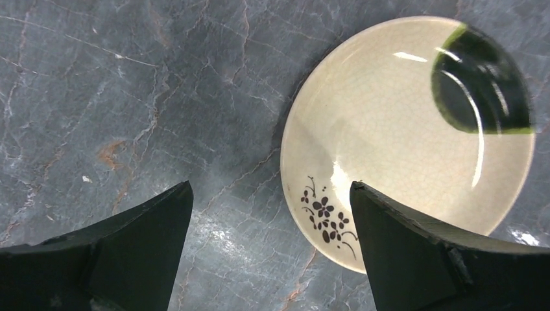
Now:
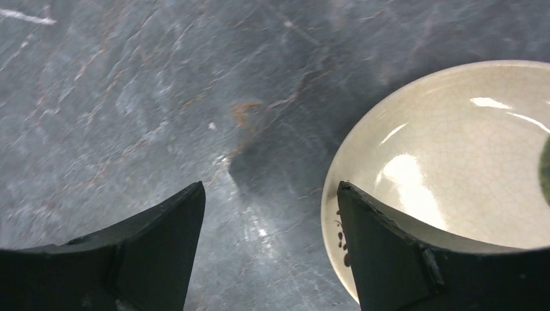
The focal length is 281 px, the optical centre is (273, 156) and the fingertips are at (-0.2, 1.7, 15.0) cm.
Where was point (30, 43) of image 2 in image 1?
out of view
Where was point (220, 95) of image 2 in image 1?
[80, 146]
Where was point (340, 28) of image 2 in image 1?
[170, 45]
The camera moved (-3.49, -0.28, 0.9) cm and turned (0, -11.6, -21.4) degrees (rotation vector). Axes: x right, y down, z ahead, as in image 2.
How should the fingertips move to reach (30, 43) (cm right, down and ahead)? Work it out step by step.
Same point in image 1: out of view, so can't triangulate
Depth by eye ≈ 18.1 cm
Right of the camera ≈ -15.8 cm
Down from the camera ≈ -7.4 cm
Offset = (right, down, depth) − fingertips = (-15.8, -7.4, 18.1) − (-0.2, 1.7, 15.0) = (-15.6, -9.1, 3.1) cm
Would the fingertips close on that exact spot? no
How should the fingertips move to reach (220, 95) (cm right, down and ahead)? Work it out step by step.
Same point in image 1: (80, 146)
Lens distortion: small
With the camera's turn undone = (80, 146) rotated by (0, 11.6, 21.4) degrees = (168, 94)
Disparity in x = 168 − 220 = -52 px
Pixels from centre = 168 − 273 = -105 px
Depth = (focal length × move right − pixels from centre × move ahead) ÷ disparity = (281 × (-3.49) − (-105) × 0.9) ÷ (-52) = (-980.69 − (-94.5)) ÷ (-52) = -886.19 ÷ (-52) = 17.0 cm
Right of the camera = (x − centre x) × depth ÷ focal length = (220 − 273) × 17.0 ÷ 281 = -3.2 cm
Down from the camera = (y − centre y) × depth ÷ focal length = (95 − 156) × 17.0 ÷ 281 = -3.7 cm
Offset = (right, down, depth) − fingertips = (-3.2, -3.7, 17.0) − (-0.2, 1.7, 15.0) = (-3.0, -5.4, 2.0) cm
Would the fingertips close on that exact spot? no
